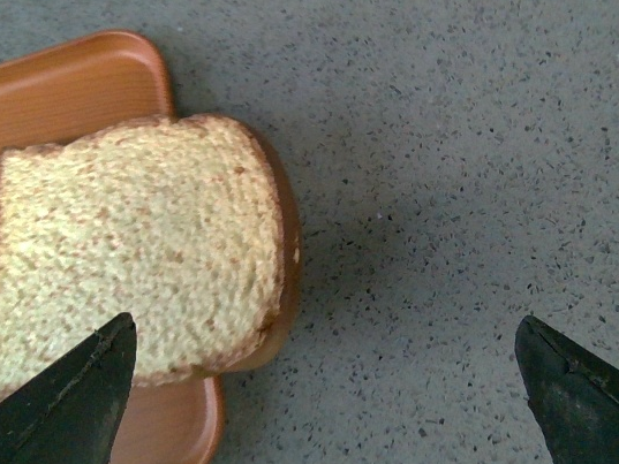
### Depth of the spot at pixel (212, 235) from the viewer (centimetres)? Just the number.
17.1

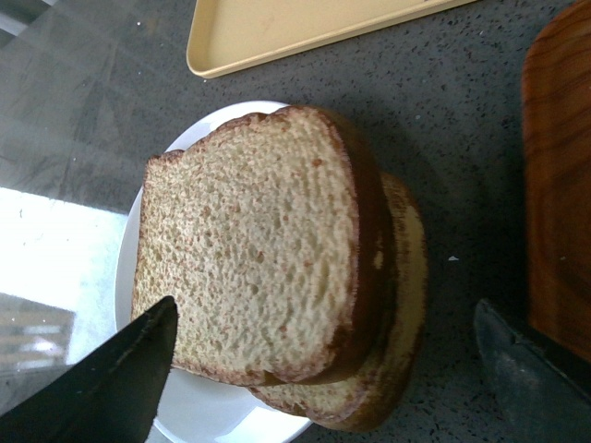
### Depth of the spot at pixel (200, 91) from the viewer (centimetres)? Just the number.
30.4

